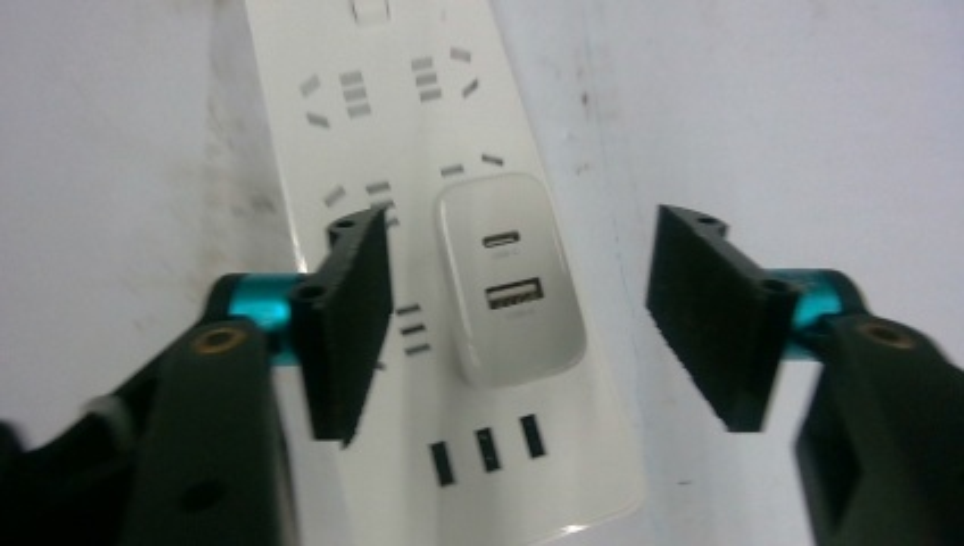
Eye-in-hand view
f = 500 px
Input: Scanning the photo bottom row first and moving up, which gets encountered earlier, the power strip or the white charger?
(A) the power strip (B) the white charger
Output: A
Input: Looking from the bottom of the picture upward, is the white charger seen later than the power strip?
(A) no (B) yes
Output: B
